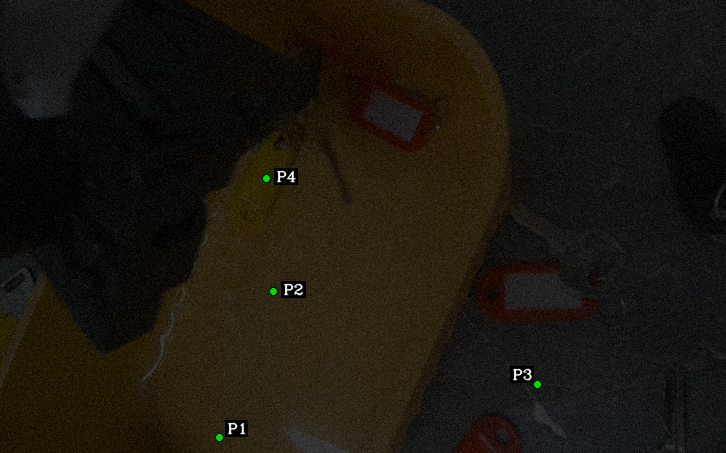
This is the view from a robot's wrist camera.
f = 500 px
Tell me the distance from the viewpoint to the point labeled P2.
25.7 centimetres
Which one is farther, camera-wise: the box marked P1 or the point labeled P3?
the box marked P1
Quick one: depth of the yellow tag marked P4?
25.9 centimetres
